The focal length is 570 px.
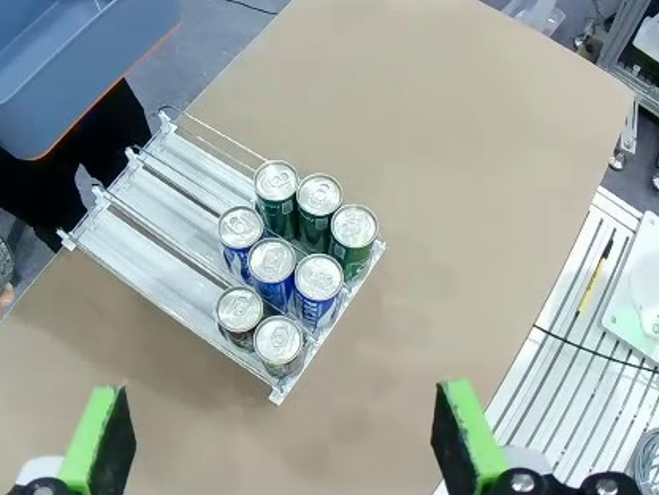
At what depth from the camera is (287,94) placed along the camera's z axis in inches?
33.48

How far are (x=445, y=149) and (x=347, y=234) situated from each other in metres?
0.288

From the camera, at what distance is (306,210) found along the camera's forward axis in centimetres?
62.5

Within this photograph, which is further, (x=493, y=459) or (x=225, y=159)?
(x=225, y=159)

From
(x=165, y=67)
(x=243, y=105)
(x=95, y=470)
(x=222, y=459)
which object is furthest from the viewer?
(x=165, y=67)

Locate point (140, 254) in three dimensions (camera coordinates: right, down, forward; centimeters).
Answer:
(-25.6, 1.1, 74.3)

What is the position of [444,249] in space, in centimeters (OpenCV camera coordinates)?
(15.7, 0.4, 76.7)

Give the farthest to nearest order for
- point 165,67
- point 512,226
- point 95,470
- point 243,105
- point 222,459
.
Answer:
point 165,67, point 243,105, point 512,226, point 222,459, point 95,470

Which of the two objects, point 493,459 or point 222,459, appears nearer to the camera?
point 493,459

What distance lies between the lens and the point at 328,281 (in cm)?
59.5

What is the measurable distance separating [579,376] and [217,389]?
0.560m

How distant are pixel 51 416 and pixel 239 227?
14.31 inches

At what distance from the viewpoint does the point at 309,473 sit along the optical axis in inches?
25.86

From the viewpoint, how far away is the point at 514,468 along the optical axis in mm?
115

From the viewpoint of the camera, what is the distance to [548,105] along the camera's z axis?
862 mm

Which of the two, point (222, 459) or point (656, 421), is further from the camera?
point (656, 421)

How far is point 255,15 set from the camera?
6.864ft

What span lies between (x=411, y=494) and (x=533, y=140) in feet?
1.783

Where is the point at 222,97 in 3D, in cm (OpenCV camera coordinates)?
(-16.3, -23.1, 84.6)

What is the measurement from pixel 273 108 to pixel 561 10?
6.162ft

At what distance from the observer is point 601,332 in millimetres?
869

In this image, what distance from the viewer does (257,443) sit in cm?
66.7

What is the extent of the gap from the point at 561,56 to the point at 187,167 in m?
0.659
